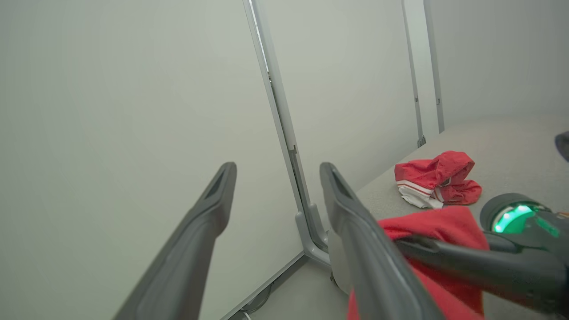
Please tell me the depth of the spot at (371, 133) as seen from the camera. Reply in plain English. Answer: Seen from the camera, the spot at (371, 133) lies at a depth of 115.9 centimeters.
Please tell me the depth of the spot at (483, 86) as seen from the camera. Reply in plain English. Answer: Seen from the camera, the spot at (483, 86) lies at a depth of 109.0 centimeters.
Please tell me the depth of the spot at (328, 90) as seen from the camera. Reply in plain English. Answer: Seen from the camera, the spot at (328, 90) lies at a depth of 94.5 centimeters.
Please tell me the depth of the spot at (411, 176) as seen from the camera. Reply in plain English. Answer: Seen from the camera, the spot at (411, 176) lies at a depth of 51.8 centimeters.
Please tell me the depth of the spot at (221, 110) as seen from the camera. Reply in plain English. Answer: Seen from the camera, the spot at (221, 110) lies at a depth of 66.9 centimeters.
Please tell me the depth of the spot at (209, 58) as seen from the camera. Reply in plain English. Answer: Seen from the camera, the spot at (209, 58) lies at a depth of 64.0 centimeters.
